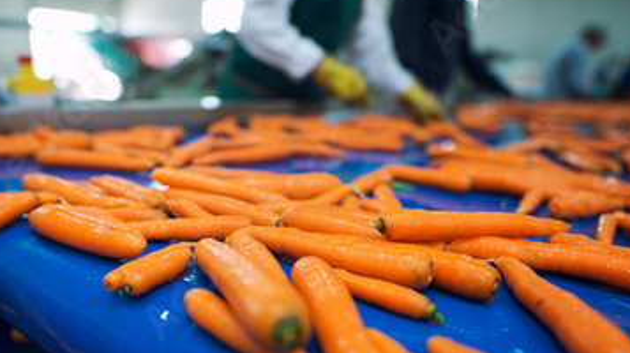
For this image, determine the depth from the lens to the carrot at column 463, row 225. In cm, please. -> It's roughly 43.4 centimeters from the lens.
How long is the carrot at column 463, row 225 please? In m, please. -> close to 0.160 meters
